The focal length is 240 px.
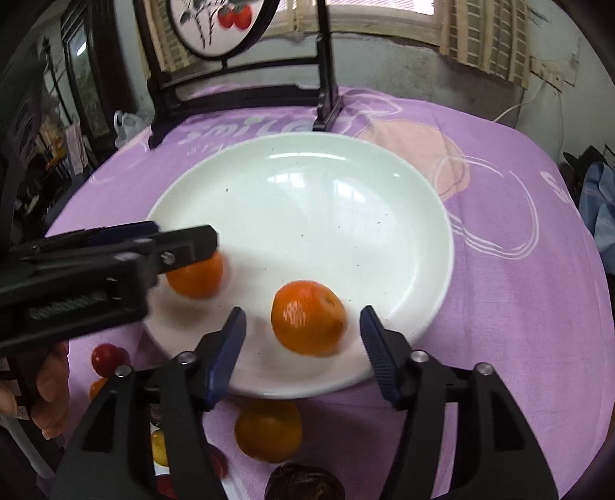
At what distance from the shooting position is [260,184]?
0.236 metres

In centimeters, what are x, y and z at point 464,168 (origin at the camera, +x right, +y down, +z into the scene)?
(18.5, -9.6, 21.6)

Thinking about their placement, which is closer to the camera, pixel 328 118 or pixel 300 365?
pixel 300 365

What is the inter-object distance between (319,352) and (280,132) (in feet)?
0.947

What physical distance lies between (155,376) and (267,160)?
0.235 m

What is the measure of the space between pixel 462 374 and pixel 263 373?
0.326 feet

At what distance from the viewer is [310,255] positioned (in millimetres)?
179

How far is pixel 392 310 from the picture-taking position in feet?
0.468

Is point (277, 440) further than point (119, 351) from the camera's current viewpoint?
No

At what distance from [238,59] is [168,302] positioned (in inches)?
42.38

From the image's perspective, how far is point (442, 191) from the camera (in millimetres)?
202

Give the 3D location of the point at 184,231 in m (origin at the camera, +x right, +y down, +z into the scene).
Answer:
(-0.058, -0.009, 0.104)

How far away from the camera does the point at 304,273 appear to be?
171 mm

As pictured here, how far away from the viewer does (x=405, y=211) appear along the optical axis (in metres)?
0.187

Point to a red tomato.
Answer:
[108, 360]

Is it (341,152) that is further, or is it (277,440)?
(341,152)

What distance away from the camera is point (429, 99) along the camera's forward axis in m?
0.685

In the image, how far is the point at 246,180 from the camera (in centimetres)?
24.1

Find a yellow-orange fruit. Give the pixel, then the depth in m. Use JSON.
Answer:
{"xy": [268, 431], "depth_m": 0.090}
